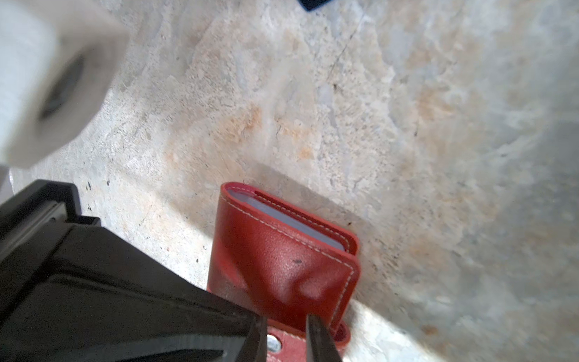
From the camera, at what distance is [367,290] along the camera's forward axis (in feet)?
0.34

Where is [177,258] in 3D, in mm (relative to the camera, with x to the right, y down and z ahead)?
(-87, 57, 180)

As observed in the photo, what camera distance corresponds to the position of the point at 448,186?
0.08 metres

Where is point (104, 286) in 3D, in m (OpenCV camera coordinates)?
(-0.060, 0.032, 0.074)

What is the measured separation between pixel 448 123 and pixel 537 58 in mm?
25

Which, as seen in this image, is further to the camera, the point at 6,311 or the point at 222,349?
the point at 222,349

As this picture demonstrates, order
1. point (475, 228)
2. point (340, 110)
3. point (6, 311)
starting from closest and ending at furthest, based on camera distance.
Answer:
point (6, 311) < point (475, 228) < point (340, 110)

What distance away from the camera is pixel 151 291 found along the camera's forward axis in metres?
0.08

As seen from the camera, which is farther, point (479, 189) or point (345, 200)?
point (345, 200)

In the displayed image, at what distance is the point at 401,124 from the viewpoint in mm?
90

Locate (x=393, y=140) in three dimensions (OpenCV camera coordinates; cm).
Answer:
(3.9, -1.4, 9.2)

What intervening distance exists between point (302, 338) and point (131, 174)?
18.9cm

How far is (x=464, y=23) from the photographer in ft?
0.26

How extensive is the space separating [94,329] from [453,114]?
0.417ft

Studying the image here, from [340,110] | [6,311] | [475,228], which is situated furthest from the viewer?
[340,110]

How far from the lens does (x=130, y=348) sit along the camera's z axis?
0.220ft

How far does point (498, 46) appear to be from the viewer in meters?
0.07

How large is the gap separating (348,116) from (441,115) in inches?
1.28

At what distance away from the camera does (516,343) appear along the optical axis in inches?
3.04

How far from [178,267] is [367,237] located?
14.9 centimetres

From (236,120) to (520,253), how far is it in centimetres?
12.9

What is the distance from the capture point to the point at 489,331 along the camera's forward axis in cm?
8.1
